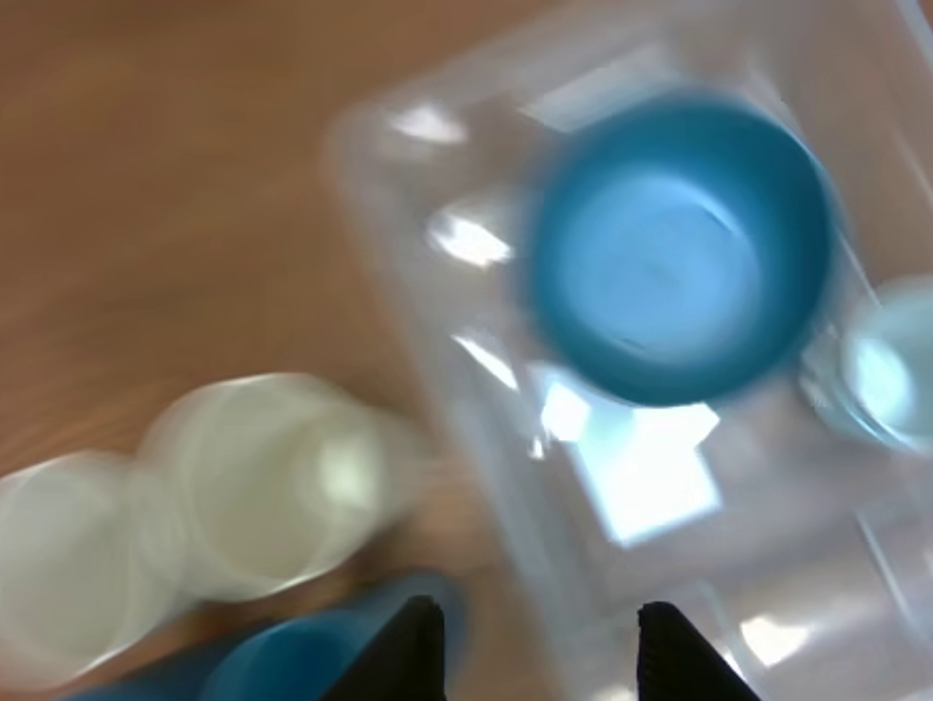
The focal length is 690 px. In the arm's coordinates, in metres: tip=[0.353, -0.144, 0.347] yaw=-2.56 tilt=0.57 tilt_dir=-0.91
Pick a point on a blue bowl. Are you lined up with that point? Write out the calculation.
Blue bowl: pixel (682, 221)
Where the gripper would land: (573, 495)
Offset right in the image ≈ 0.066 m
Offset up in the image ≈ 0.166 m
Image right, in the arm's axes = (cos(yaw), sin(yaw)) = (cos(-2.56), sin(-2.56)) = (-0.836, -0.549)
Image up, in the arm's axes = (-sin(yaw), cos(yaw)) = (0.549, -0.836)
Move = offset right · image right + offset up · image up = 0.066 · (-0.836, -0.549) + 0.166 · (0.549, -0.836) = (0.036, -0.175) m
Target = tip + move = (0.353, -0.144) + (0.036, -0.175) = (0.389, -0.319) m
Distance to move = √(0.036² + (-0.175)²) = 0.179 m
Lined up (within 0.02 m)? 0.179 ≥ 0.02, so no
